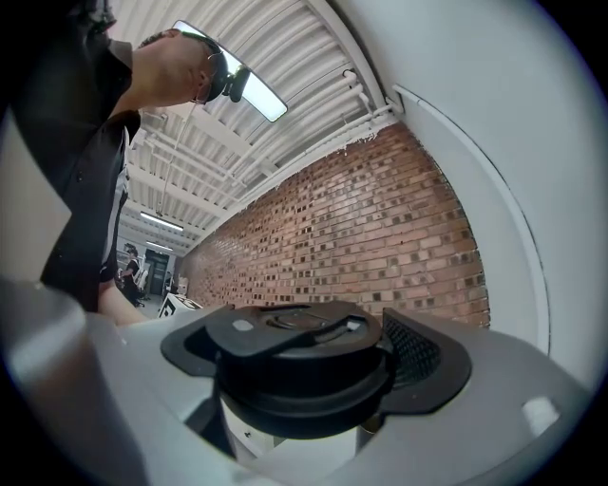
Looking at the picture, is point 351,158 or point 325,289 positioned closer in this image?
point 325,289

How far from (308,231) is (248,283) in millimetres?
879

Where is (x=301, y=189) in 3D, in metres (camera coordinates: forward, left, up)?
(1.395, 0.046, 0.526)

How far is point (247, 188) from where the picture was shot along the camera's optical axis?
228.1 cm

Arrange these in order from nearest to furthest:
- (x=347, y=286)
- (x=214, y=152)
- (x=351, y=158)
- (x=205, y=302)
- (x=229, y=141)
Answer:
(x=347, y=286), (x=351, y=158), (x=229, y=141), (x=214, y=152), (x=205, y=302)

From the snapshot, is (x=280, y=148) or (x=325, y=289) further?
(x=280, y=148)

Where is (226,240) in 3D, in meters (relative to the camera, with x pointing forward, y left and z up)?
(2.216, 1.323, 0.018)

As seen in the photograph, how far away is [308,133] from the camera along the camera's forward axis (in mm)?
1506

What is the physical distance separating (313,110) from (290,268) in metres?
1.45

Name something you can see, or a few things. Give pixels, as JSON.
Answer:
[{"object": "lid", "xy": [295, 364]}]

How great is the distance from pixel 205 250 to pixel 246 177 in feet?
6.66

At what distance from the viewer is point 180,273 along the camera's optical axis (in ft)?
12.11

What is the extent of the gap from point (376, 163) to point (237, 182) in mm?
1806

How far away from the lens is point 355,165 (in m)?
1.07

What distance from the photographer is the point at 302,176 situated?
1.47 metres

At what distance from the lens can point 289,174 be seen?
5.292 ft

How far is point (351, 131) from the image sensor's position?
3.800 feet

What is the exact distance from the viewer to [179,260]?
373.6 centimetres
